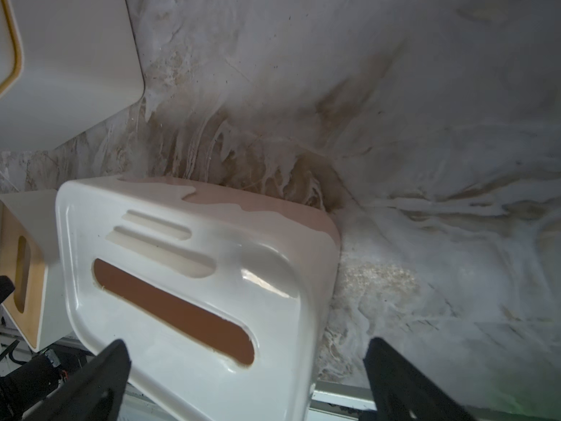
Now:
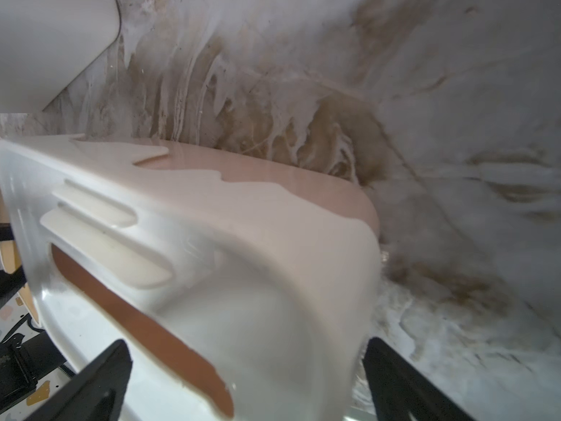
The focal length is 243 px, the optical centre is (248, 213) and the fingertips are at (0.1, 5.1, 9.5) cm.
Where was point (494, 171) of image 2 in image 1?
[403, 203]
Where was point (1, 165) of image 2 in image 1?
[63, 199]
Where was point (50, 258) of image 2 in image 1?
[91, 272]
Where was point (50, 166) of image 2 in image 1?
[116, 200]
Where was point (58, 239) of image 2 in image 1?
[114, 254]
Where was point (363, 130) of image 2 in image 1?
[326, 176]
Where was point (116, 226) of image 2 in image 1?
[177, 239]
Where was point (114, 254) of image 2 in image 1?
[171, 259]
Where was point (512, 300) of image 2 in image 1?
[422, 283]
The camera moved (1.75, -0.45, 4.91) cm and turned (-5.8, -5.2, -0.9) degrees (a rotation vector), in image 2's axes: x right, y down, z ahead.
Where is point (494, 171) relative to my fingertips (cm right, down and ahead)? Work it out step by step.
In image 1: (403, 203)
Lens distortion: small
Corrected for the turn = (403, 203) rotated by (5.8, 5.2, 0.9) degrees = (438, 179)
Parallax in x = 438 − 494 = -56 px
Pixels from centre = 438 − 248 = 190 px
Depth = (focal length × move right − pixels from centre × move ahead) / parallax = (243 × 1.75 − 190 × 4.91) / (-56) = (425.25 − 932.9) / (-56) = -507.65 / (-56) = 9.1 cm
Right of the camera = (x − centre x) × depth / focal length = (494 − 248) × 9.1 / 243 = 9.2 cm
Down from the camera = (y − centre y) × depth / focal length = (171 − 213) × 9.1 / 243 = -1.6 cm
Offset = (right, down, depth) − fingertips = (9.2, -1.6, 9.1) − (0.1, 5.1, 9.5) = (9.1, -6.7, -0.4) cm
Between the fingers? no
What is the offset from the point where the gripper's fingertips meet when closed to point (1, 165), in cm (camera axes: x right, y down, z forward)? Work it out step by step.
In image 1: (63, 199)
Lens distortion: small
Corrected for the turn = (63, 199) rotated by (5.8, 5.2, 0.9) degrees = (94, 173)
Parallax in x = 94 − 1 = 93 px
Pixels from centre = 94 − 248 = -154 px
Depth = (focal length × move right − pixels from centre × move ahead) / parallax = (243 × 1.75 − (-154) × 4.91) / 93 = (425.25 − (-756.14)) / 93 = 1181.39 / 93 = 12.7 cm
Right of the camera ≈ -12.9 cm
Down from the camera ≈ -2.3 cm
Offset = (right, down, depth) − fingertips = (-12.9, -2.3, 12.7) − (0.1, 5.1, 9.5) = (-13.0, -7.4, 3.2) cm
Between the fingers? no
